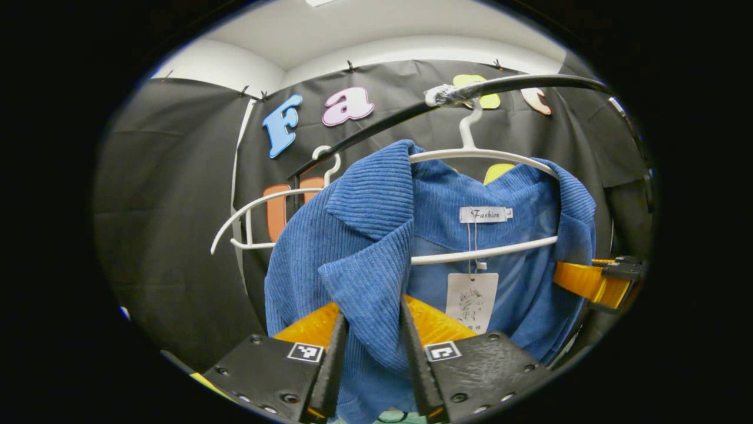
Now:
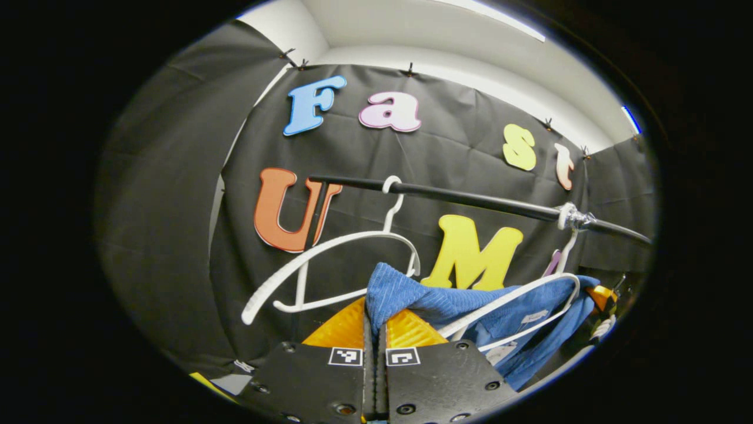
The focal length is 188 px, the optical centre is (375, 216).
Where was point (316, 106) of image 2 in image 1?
[286, 125]
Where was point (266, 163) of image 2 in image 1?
[265, 186]
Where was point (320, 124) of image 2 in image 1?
[294, 139]
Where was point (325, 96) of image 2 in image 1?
[290, 115]
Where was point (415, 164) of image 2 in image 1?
[381, 140]
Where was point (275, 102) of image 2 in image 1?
[254, 135]
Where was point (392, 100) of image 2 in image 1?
[344, 97]
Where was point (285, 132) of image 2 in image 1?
[270, 155]
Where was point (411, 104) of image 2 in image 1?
[360, 94]
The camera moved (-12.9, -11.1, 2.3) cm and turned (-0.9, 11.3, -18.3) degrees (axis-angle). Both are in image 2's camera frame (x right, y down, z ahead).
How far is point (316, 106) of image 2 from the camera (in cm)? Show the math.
In image 1: (286, 125)
Lens distortion: too large to triangulate
Depth ~ 56.9 cm
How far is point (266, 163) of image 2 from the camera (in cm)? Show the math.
In image 1: (265, 186)
Lens distortion: too large to triangulate
Depth ~ 56.4 cm
